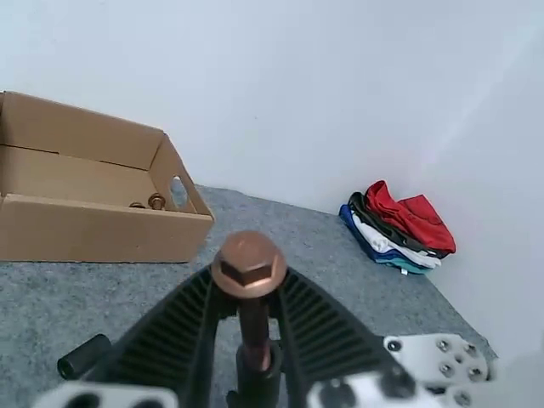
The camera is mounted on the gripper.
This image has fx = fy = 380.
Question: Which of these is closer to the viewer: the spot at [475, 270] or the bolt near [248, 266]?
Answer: bolt near [248, 266]

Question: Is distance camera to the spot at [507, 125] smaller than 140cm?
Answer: Yes.

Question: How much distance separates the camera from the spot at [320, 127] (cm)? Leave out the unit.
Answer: 64.2

